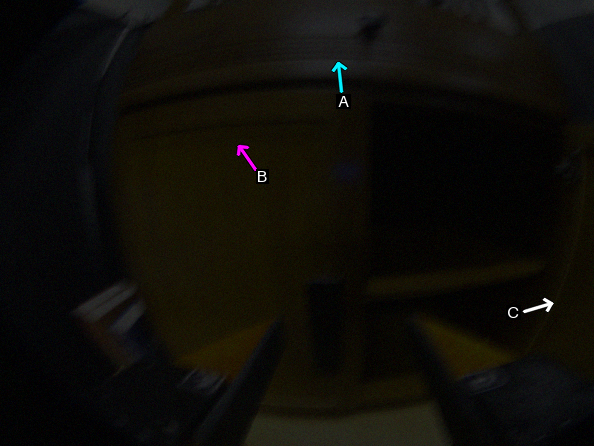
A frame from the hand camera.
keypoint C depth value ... 18 cm
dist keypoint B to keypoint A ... 12 cm
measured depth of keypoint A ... 17 cm
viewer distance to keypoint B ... 20 cm
